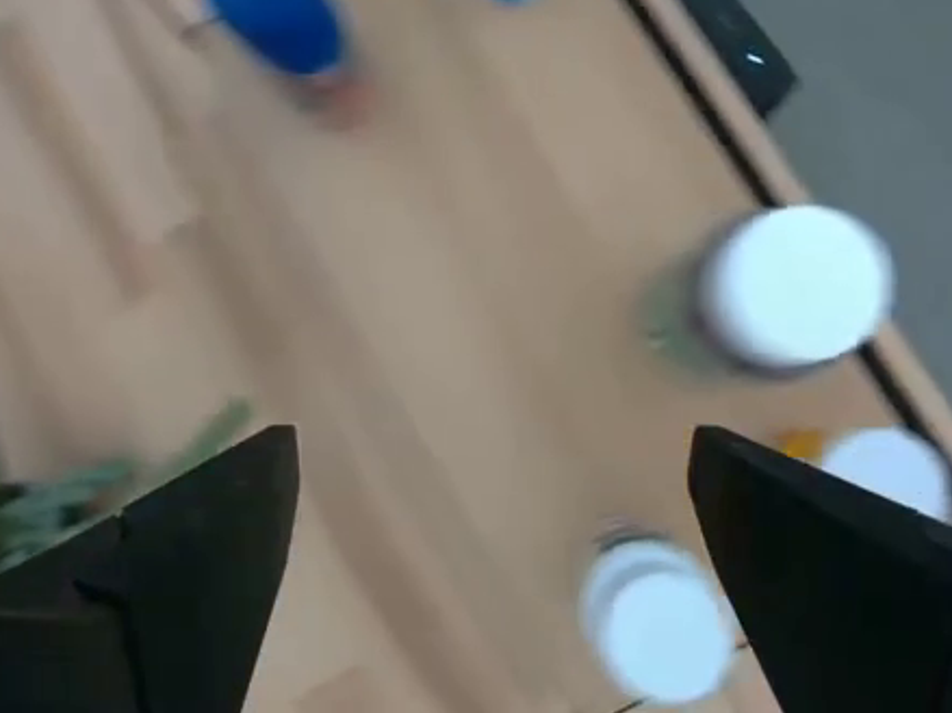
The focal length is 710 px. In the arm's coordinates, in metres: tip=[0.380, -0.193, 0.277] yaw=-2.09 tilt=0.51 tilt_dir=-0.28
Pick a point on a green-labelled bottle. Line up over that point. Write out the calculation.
Green-labelled bottle: at (794, 282)
Going straight down, the gripper lands at: (526, 438)
Error right in the picture ≈ 0.087 m
Error up in the picture ≈ 0.050 m
Picture right, in the arm's axes = (cos(yaw), sin(yaw)) = (cos(-2.09), sin(-2.09)) = (-0.496, -0.868)
Picture up, in the arm's axes = (-sin(yaw), cos(yaw)) = (0.868, -0.496)
Move = error right × picture right + error up × picture up = 0.087 × (-0.496, -0.868) + 0.050 × (0.868, -0.496) = (0.000, -0.100) m
Target = tip + move = (0.380, -0.193) + (0.000, -0.100) = (0.380, -0.293) m
Distance to move = √(0.000² + (-0.100)²) = 0.100 m
Already lined up (within 0.02 m)? 0.100 ≥ 0.02, so no
